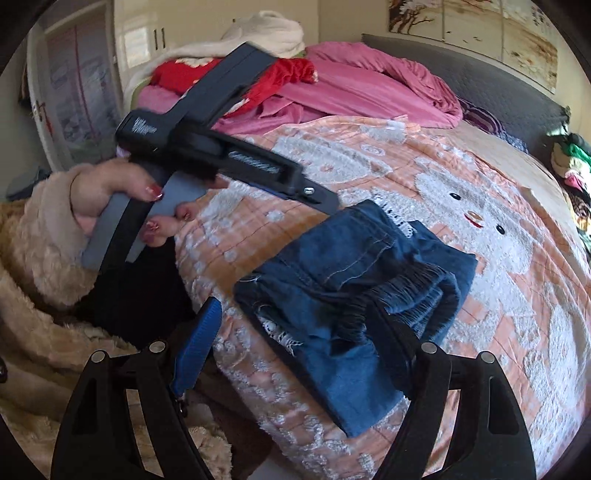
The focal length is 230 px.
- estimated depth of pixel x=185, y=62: 47.4 cm
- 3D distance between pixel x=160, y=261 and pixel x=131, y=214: 20.0 cm
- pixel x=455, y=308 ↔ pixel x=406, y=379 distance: 13.4 cm
